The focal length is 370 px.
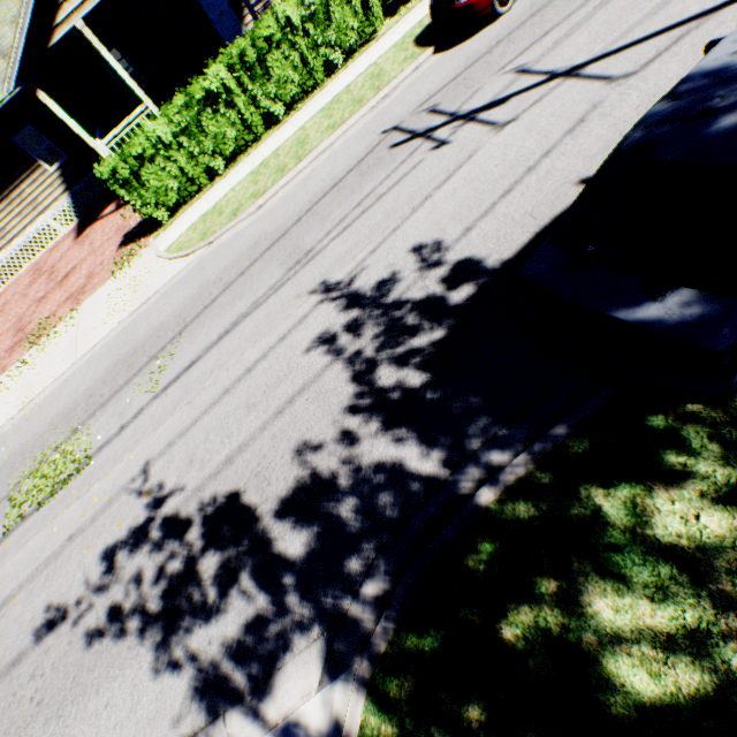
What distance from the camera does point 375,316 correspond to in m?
5.58

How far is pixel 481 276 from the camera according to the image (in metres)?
5.03

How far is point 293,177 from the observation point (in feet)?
30.8

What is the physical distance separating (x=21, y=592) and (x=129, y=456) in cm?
267

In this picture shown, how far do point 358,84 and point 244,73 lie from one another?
3.45 meters

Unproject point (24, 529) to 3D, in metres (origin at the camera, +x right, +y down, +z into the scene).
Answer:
(-6.60, 3.08, 7.07)

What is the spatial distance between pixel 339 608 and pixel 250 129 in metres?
14.2

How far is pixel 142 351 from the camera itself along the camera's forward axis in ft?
27.7

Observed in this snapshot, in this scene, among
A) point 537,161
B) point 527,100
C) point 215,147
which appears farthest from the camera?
point 215,147

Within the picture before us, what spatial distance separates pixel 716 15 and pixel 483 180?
394cm

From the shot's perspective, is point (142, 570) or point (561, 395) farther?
point (142, 570)

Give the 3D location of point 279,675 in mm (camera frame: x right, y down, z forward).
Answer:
(-891, 3064, 3680)

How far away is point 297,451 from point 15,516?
692cm

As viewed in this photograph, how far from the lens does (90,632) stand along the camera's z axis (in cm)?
505

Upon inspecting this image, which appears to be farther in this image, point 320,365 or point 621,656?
point 320,365

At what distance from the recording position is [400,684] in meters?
3.13

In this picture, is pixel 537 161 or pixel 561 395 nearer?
pixel 561 395

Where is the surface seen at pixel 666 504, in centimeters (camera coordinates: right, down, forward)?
(236, 108, 292)

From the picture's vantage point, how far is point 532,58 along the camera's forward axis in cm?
710

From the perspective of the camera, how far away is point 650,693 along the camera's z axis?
248 cm

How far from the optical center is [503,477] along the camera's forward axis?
3.56 metres

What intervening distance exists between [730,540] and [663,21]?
783 cm

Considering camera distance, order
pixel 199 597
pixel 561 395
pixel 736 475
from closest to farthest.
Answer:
pixel 736 475, pixel 561 395, pixel 199 597
